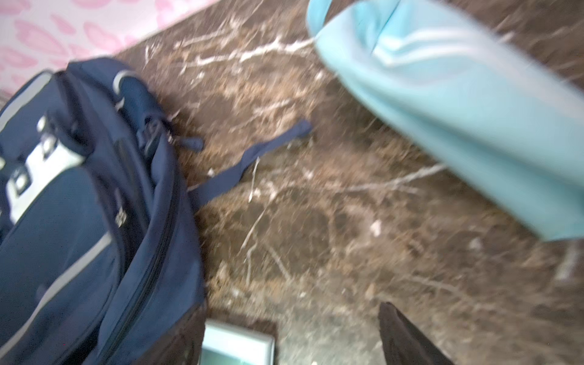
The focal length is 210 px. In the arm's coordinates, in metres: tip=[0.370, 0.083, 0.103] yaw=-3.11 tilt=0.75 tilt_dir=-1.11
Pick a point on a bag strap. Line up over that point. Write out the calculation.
Bag strap: at (220, 184)
Going straight down, the gripper lands at: (326, 264)
Error right in the image ≈ -0.124 m
Error up in the image ≈ 0.077 m
Image right, in the arm's axes = (cos(yaw), sin(yaw)) = (cos(-3.11), sin(-3.11)) = (-1.000, -0.032)
Image up, in the arm's axes = (-sin(yaw), cos(yaw)) = (0.032, -1.000)
Move = error right × image right + error up × image up = -0.124 × (-1.000, -0.032) + 0.077 × (0.032, -1.000) = (0.126, -0.073) m
Goal = tip + move = (0.370, 0.083) + (0.126, -0.073) = (0.496, 0.010) m
Length of the move = √(0.126² + (-0.073)²) = 0.146 m
Already lined up (within 0.02 m)? 0.146 ≥ 0.02, so no
